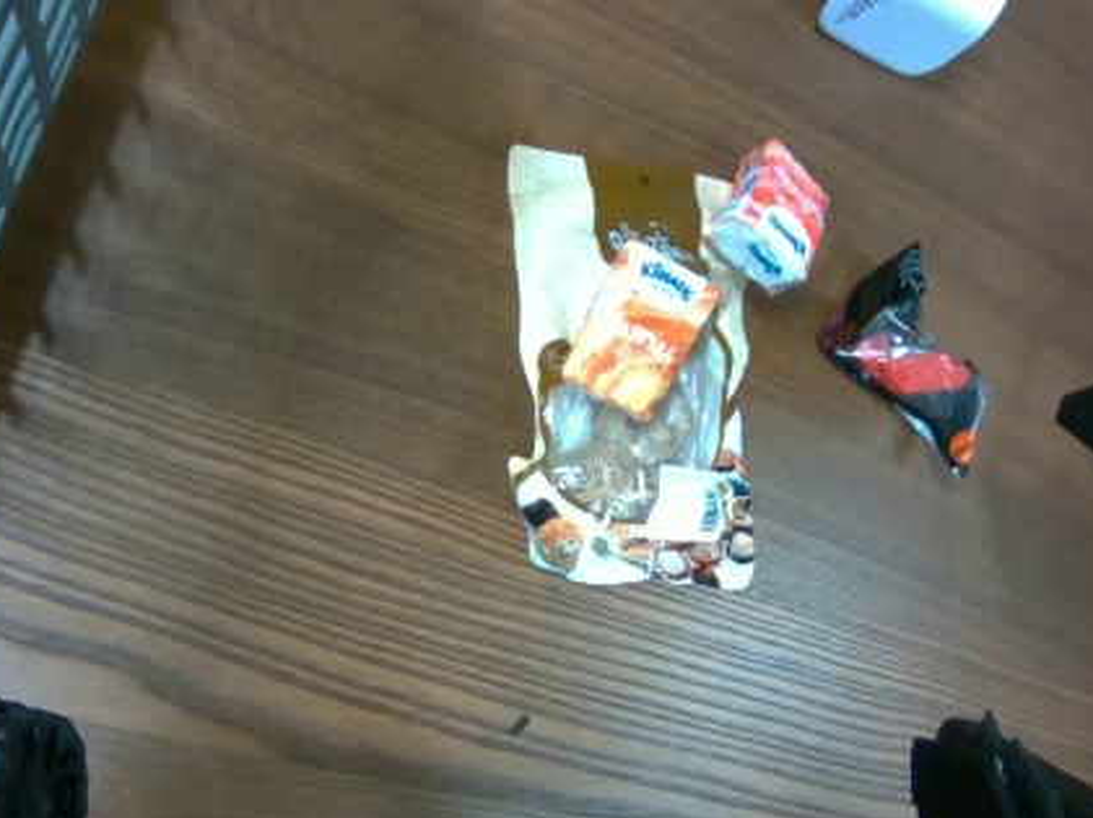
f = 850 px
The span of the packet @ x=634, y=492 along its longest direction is 0.222 meters.
